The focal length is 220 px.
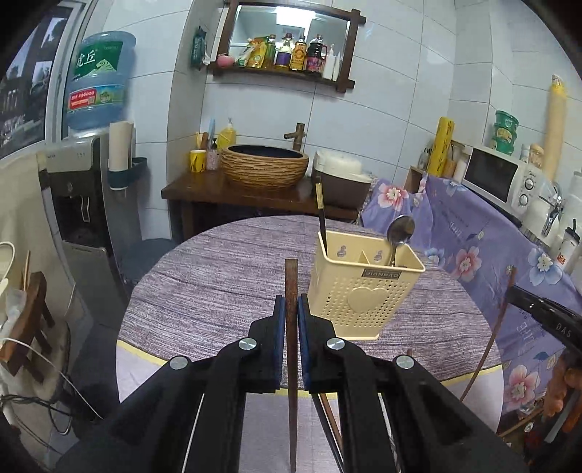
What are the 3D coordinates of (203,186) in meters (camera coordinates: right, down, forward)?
(-0.354, -0.233, 0.832)

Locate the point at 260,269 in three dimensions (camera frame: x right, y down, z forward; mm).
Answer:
(-63, 51, 450)

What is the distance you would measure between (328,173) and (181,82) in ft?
2.390

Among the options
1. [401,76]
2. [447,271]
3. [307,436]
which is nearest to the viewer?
[307,436]

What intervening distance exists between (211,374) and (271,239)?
49.6cm

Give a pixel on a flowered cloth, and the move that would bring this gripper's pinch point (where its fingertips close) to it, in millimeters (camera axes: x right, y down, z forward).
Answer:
(473,255), offset (734, 10, 549)

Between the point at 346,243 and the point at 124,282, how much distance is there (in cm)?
85.9

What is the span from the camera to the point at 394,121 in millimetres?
1077

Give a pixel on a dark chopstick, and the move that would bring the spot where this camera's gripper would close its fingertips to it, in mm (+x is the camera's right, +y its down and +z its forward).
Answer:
(322,222), offset (40, -63, 154)

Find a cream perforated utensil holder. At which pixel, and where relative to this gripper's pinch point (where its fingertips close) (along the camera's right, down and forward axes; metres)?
(360, 291), offset (0.087, 0.025, 0.136)

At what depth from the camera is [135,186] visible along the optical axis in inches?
30.55

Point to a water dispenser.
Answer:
[87, 204]

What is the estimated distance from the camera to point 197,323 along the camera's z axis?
309 mm

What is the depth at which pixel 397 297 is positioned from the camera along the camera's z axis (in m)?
0.278

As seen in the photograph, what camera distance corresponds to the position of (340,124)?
42.89 inches

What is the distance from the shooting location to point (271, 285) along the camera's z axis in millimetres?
414

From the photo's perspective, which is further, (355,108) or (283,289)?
(355,108)

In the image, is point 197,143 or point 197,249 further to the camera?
point 197,143

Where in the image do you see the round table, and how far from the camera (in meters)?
[218, 291], 0.377 meters

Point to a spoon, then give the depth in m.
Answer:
(398, 233), 0.289 m

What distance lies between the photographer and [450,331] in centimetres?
35.1

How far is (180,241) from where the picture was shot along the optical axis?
99.6 centimetres

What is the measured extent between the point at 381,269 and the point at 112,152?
812 millimetres
